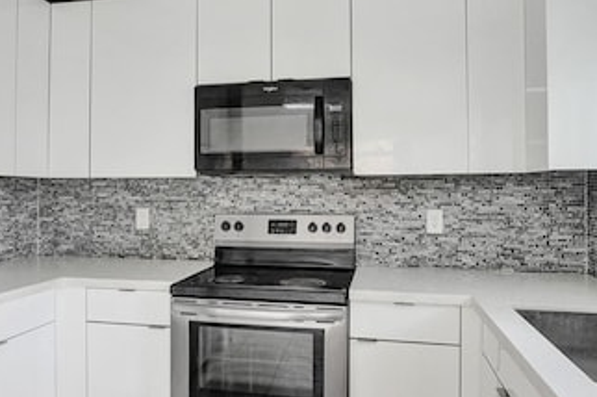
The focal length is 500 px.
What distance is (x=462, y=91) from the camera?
2.19m

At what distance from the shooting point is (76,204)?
9.39 ft

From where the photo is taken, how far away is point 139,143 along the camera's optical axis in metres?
2.45

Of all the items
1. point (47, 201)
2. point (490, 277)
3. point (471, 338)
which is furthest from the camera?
point (47, 201)

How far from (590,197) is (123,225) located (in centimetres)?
240

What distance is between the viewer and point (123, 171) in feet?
8.10

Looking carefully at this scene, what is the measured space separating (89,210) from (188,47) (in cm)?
115

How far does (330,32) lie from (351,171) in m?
0.64

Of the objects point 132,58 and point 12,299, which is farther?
point 132,58

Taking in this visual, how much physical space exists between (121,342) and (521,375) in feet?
5.29

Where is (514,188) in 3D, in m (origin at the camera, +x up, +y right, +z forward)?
(0.05, 1.03, 2.43)

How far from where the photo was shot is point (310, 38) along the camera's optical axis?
2276mm

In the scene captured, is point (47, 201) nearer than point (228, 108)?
No

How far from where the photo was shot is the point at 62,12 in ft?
8.23

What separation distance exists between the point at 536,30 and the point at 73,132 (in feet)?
7.19

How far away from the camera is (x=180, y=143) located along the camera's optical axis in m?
2.41

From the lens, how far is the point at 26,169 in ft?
7.90

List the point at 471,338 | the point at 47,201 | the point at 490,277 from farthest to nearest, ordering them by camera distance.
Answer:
the point at 47,201, the point at 490,277, the point at 471,338

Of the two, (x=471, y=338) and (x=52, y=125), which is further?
(x=52, y=125)

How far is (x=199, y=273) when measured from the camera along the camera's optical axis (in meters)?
2.34

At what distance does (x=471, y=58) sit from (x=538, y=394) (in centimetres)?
145

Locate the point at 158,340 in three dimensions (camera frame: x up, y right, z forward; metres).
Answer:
(-0.61, -0.61, 2.14)

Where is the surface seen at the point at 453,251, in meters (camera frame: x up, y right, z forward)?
(-0.25, 0.75, 2.48)
